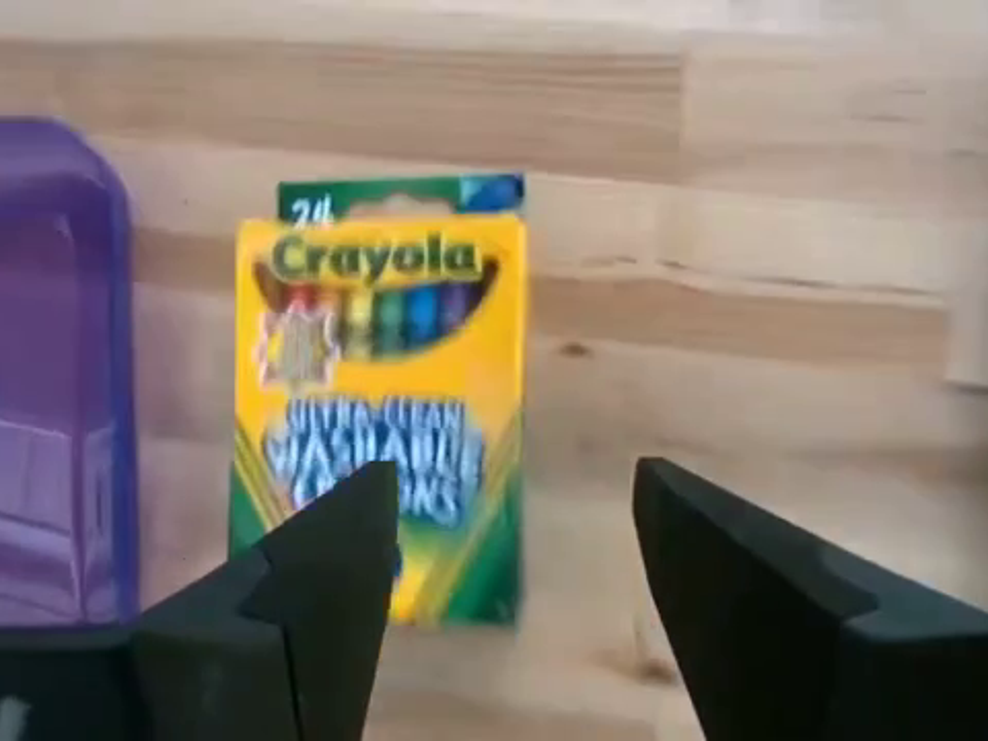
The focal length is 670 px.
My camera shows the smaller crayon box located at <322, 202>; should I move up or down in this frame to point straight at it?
up
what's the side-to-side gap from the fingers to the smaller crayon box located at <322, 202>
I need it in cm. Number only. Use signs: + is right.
-4.5
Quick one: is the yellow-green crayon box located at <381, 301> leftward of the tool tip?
Yes.
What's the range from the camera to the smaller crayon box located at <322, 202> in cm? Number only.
16.2
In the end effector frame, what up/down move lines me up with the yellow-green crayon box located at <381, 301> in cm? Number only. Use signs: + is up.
+1.6
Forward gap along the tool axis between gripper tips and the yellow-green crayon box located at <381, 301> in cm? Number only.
5.5
